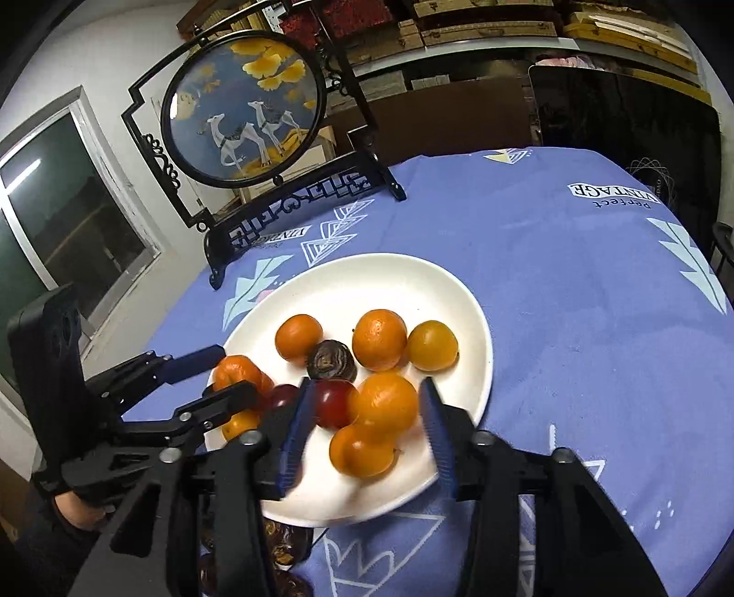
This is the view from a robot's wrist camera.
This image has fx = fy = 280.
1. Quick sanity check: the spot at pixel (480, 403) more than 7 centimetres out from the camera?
Yes
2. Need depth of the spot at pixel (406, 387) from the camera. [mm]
Somewhere near 163 millimetres.
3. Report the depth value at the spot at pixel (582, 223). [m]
It's roughly 0.255 metres from the lens.
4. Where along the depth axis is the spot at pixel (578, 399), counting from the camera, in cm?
That's 15.2 centimetres.
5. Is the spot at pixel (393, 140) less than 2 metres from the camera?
Yes
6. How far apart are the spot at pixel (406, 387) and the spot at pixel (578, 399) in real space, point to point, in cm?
The distance is about 12.7 centimetres.
